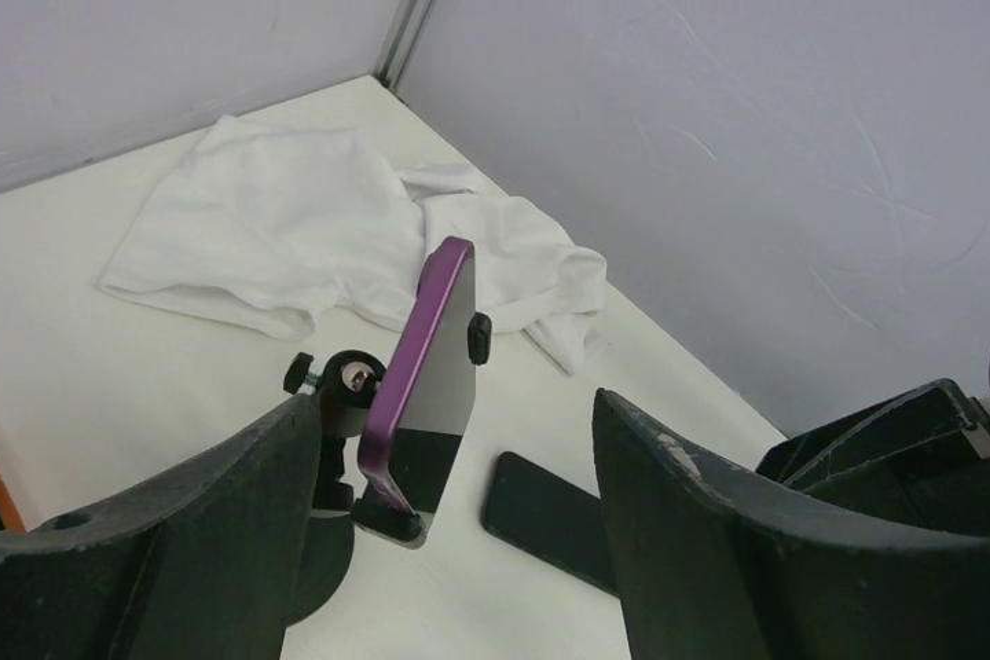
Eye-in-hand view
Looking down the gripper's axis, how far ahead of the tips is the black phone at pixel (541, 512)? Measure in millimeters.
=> 106 millimeters
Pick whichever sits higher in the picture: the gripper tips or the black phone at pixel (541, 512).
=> the gripper tips
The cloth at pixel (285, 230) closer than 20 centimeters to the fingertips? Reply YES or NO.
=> NO
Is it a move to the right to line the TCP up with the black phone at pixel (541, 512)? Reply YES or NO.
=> YES
